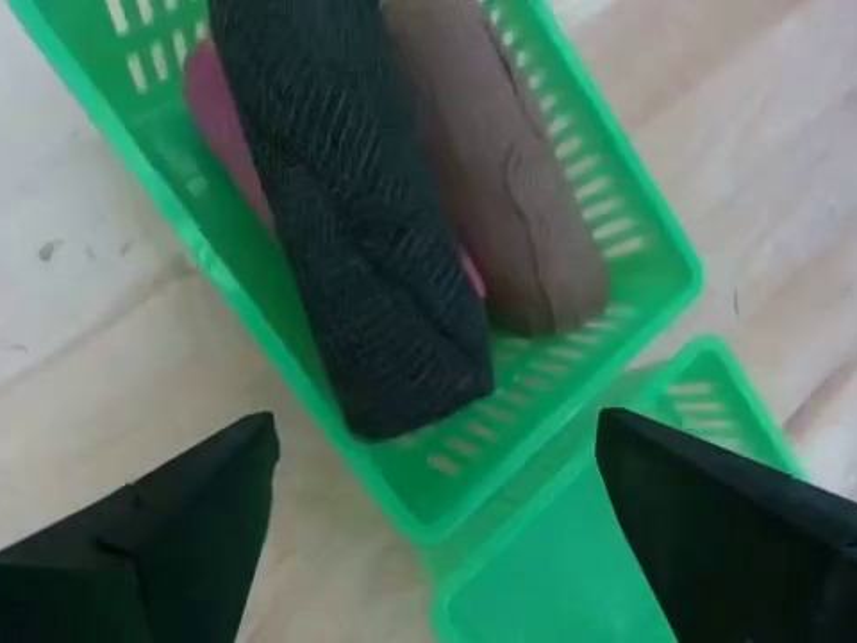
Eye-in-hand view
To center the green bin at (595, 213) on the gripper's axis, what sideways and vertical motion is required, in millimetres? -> right: 53 and up: 28
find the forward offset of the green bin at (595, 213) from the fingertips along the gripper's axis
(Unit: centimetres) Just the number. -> 8.2
